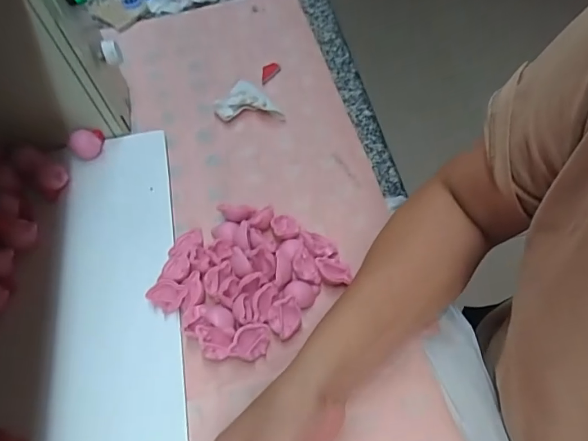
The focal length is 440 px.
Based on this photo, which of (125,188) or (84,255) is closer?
(84,255)

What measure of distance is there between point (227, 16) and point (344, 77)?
0.767 ft

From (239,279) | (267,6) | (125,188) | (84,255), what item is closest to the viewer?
(239,279)

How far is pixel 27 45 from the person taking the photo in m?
0.46

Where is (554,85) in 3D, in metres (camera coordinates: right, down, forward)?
(0.145, -0.074, 0.246)

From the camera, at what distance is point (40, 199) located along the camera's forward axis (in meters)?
0.48

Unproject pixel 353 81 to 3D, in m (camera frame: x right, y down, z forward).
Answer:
(0.074, -0.167, 0.558)

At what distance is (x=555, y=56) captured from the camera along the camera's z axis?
10.14 inches

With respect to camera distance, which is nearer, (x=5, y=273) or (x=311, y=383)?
(x=311, y=383)

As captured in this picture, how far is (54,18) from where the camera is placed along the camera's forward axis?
437 mm

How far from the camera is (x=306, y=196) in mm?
457

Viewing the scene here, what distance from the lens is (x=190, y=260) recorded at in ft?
1.34

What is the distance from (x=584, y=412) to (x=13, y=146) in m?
0.57

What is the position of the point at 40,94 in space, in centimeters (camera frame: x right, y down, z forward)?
(-26.5, -12.9, 49.6)

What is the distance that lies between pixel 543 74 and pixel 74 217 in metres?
0.43

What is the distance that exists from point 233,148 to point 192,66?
17.8cm

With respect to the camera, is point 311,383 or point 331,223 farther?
point 331,223

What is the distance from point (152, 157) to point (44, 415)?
0.28m

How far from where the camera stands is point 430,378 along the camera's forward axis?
13.18 inches

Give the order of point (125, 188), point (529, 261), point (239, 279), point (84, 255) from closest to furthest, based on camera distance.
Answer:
1. point (529, 261)
2. point (239, 279)
3. point (84, 255)
4. point (125, 188)

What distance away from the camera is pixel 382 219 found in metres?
0.43

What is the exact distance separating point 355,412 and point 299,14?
0.55 m

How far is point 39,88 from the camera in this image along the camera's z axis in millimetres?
491
